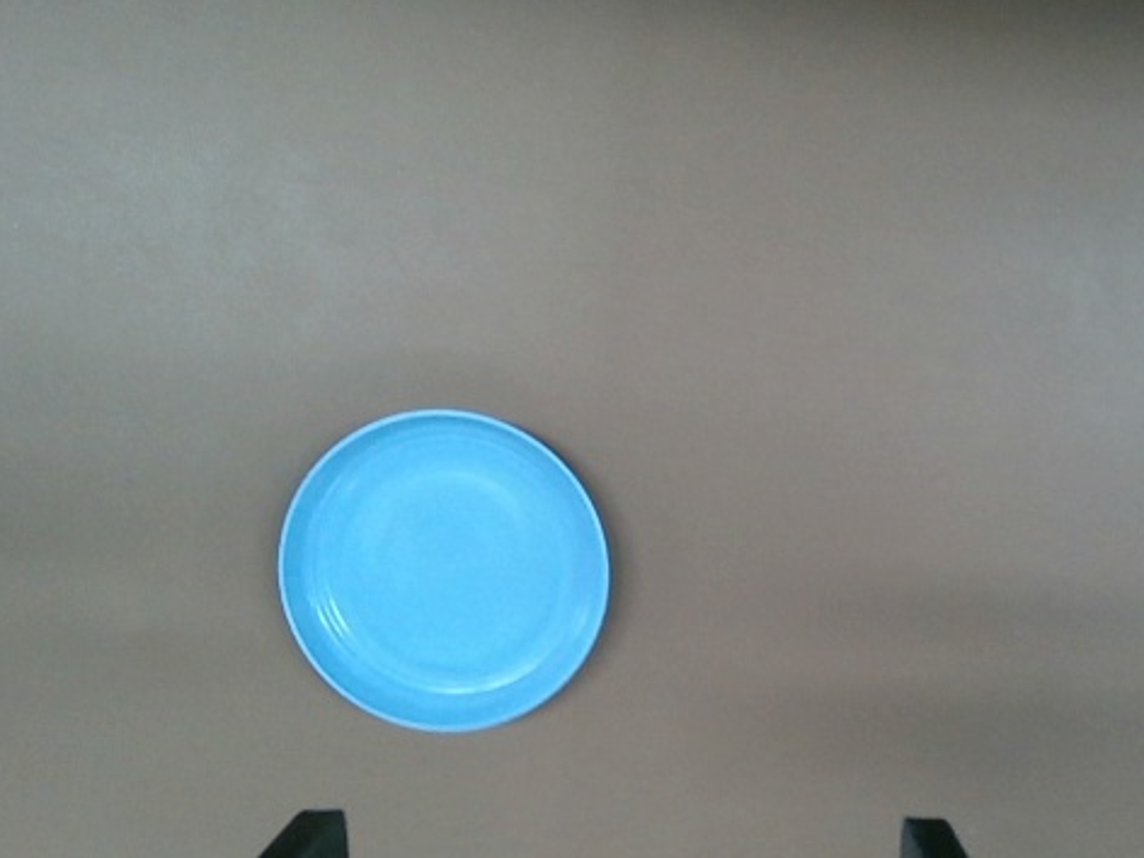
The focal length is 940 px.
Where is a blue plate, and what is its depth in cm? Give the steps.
Pixel: (442, 548)
Opposite edges: (279, 570), (607, 570)
Size in the image = 607 - 279 = 328 px
True size ≈ 19.8 cm
Depth = focal length · true size / size in the image = 940 · 19.8 / 328 = 56.7 cm
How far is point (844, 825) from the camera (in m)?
0.620
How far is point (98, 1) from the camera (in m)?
0.539
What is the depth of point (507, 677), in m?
0.588
